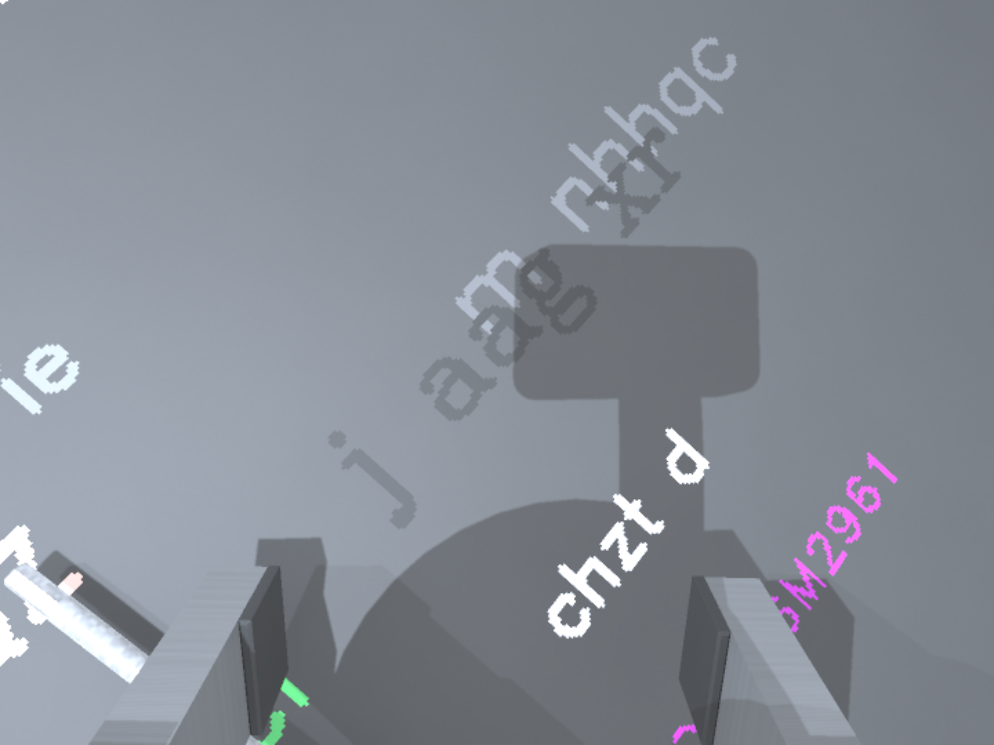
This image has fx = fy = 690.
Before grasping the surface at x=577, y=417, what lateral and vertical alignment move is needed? 2.1 centimeters right / 2.5 centimeters up
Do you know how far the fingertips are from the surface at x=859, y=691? about 9.7 centimeters
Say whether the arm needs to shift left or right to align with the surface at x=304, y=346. left
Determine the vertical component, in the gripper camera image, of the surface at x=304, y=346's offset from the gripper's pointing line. 4.2 centimeters up
